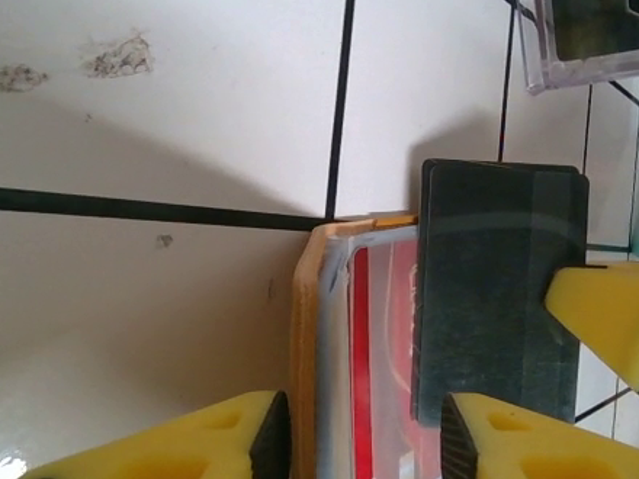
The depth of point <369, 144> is 0.173 meters.
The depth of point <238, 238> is 0.141 meters.
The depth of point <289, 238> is 0.153 meters.
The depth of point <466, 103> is 0.211 meters.
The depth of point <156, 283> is 0.127 meters.
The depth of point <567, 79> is 0.247 meters.
